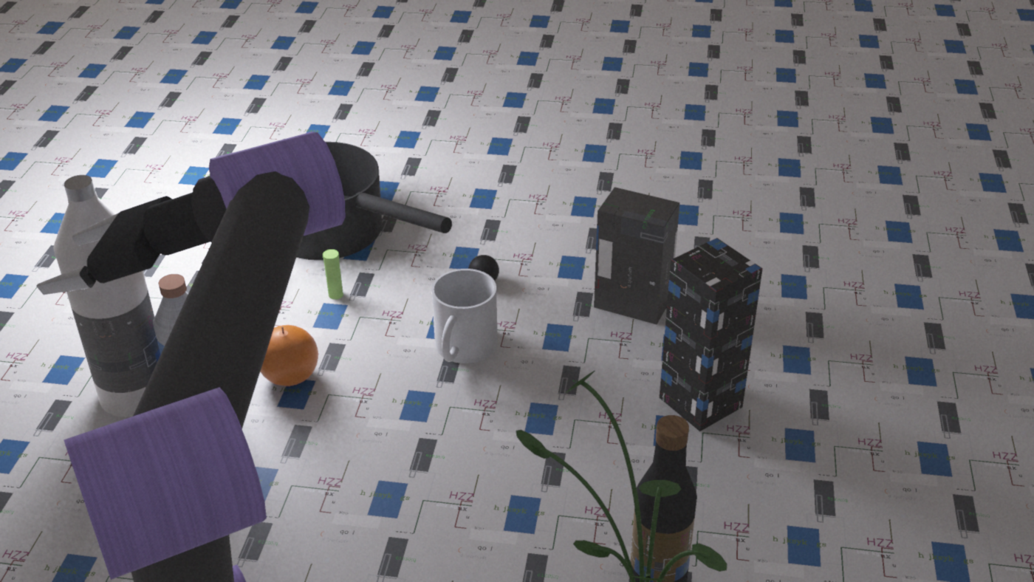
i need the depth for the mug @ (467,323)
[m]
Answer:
1.51
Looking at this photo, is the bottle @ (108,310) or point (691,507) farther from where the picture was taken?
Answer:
bottle @ (108,310)
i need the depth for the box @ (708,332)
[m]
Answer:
1.36
